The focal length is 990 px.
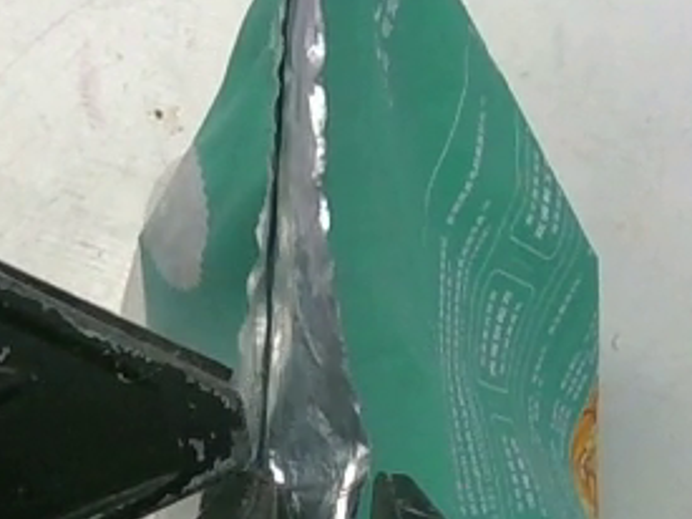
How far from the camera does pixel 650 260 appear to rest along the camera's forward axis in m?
0.502

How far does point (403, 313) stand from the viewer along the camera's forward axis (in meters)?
0.173

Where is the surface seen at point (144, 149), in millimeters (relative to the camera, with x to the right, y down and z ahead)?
(-105, -56, 528)

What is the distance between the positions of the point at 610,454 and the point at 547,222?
0.292 meters

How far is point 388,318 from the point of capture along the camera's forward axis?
168 mm

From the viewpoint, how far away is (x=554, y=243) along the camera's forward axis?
22.3 centimetres

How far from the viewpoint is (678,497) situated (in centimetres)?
47.4

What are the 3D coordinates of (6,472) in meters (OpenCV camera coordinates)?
(-0.041, 0.026, 0.118)

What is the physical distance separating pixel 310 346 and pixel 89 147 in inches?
16.29

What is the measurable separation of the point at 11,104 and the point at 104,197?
2.91 inches

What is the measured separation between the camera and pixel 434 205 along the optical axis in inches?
7.37

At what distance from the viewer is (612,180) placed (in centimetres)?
51.3

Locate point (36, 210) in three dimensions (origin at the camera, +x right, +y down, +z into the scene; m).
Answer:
(-0.162, -0.025, 0.523)

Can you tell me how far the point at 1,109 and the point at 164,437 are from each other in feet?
1.458

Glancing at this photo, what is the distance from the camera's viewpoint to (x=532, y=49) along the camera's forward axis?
53.1 cm

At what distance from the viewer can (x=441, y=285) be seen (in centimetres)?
18.6
